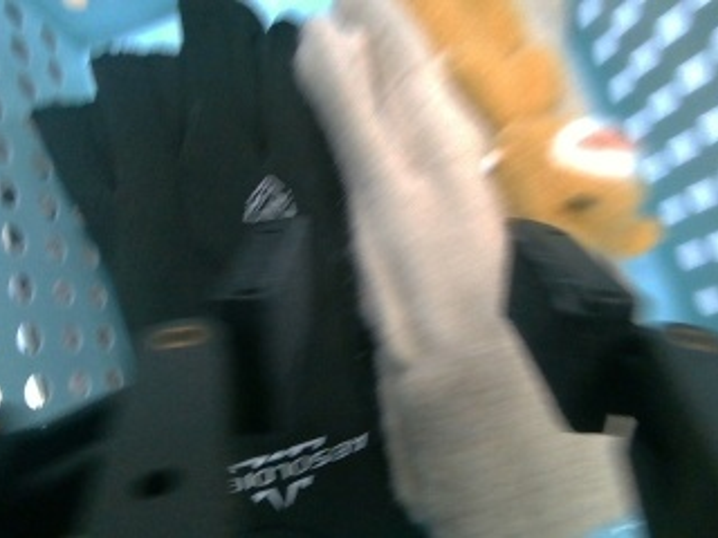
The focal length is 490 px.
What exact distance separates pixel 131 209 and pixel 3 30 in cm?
8.2

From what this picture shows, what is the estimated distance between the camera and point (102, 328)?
0.173 m

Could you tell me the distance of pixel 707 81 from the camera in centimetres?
13.0

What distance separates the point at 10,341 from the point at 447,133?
0.443 ft

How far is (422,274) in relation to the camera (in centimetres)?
13.0

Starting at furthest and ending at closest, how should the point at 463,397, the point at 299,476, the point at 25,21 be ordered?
the point at 25,21, the point at 299,476, the point at 463,397

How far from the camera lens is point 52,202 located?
0.169 metres

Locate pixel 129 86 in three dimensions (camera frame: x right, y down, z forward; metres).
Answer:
(-0.077, -0.061, 0.166)

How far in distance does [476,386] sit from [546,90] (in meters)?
0.095

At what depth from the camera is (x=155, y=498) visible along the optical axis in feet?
0.166

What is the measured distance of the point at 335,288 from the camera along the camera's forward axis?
0.151 metres

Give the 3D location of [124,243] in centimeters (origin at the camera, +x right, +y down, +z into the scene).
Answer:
(-7.6, -0.8, 16.0)

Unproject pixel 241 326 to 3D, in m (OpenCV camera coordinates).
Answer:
(-0.019, 0.009, 0.080)

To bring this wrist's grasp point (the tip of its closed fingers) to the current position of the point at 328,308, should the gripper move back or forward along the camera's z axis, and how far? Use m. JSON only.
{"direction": "forward", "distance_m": 0.039}

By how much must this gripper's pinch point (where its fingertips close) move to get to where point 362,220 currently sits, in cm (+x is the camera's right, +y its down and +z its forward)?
(-1.3, -1.7, 3.9)

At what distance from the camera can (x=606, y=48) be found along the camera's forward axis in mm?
166

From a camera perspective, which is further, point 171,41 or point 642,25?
point 171,41

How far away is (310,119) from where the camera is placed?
0.165 m

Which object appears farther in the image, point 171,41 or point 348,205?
point 171,41

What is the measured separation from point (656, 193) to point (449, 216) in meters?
0.081

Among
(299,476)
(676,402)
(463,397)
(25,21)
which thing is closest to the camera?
(676,402)

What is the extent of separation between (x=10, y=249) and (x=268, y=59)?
0.102 m

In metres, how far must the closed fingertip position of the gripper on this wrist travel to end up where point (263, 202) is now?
0.067

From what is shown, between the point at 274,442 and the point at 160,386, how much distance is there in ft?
0.264

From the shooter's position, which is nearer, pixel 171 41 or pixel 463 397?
pixel 463 397

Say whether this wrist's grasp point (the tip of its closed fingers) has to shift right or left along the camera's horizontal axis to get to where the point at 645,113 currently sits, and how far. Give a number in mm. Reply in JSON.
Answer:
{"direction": "right", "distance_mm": 80}

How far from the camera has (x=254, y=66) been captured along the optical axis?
0.562 feet
